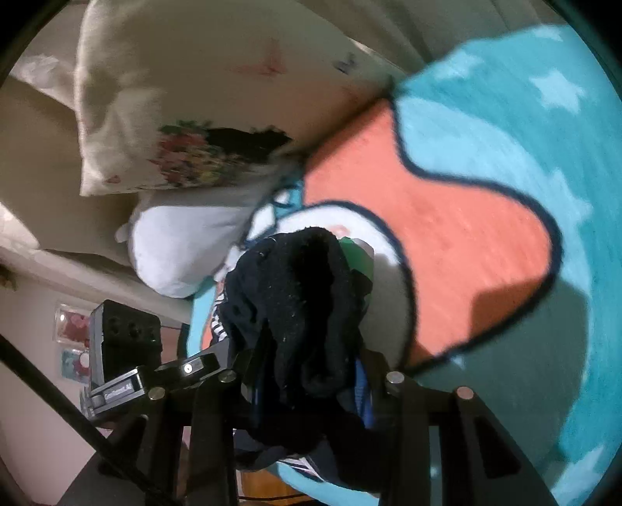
white pillow in view: Yes.
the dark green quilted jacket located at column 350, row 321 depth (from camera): Not in this picture.
floral cream pillow in frame: Yes.
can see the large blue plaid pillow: No.
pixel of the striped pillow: Not in frame.
measured depth of the spot at column 180, row 173: 9.6 inches.
depth to the spot at column 512, row 269: 4.0 inches.
